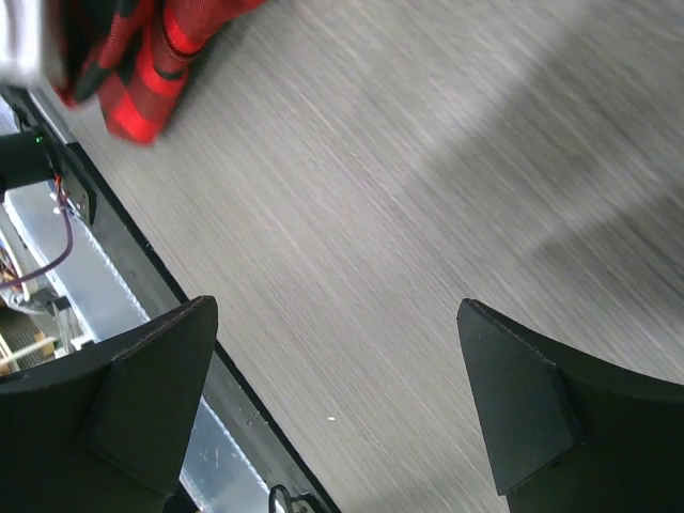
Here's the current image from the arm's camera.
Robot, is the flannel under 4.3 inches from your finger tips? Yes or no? no
